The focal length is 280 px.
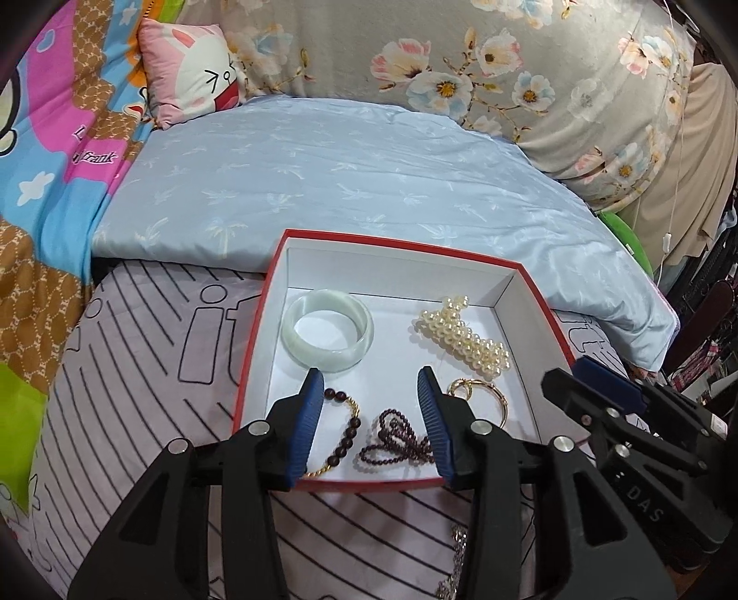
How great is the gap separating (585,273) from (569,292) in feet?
0.377

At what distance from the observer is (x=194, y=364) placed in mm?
184

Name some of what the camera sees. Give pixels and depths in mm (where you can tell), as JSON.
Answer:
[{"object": "light blue quilt", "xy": [346, 171], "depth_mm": 393}, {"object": "pink cushion", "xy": [194, 88], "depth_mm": 470}, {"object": "small ring", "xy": [470, 390]}, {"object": "pale green bangle", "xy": [328, 329]}, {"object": "dark red bead strand", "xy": [392, 439]}, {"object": "silver chain", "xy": [455, 568]}]

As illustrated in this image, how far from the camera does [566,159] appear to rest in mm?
799

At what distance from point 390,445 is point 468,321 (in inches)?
6.09

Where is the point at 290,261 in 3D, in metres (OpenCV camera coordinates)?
(-0.069, -0.033, 0.240)

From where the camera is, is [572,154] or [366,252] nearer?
[366,252]

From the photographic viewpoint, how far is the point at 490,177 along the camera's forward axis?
0.578 m

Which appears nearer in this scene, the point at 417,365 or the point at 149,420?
the point at 149,420

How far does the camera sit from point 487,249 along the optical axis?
319mm

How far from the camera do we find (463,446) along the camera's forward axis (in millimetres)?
71

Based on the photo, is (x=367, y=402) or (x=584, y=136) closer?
(x=367, y=402)

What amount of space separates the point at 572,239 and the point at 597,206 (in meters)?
0.692

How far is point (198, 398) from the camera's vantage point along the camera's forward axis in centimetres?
16.8

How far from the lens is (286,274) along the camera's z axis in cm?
23.8

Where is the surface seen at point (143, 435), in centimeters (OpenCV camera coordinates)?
(-15.7, 9.4, 13.4)

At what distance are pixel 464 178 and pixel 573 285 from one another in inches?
11.74

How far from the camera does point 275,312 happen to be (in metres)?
0.202
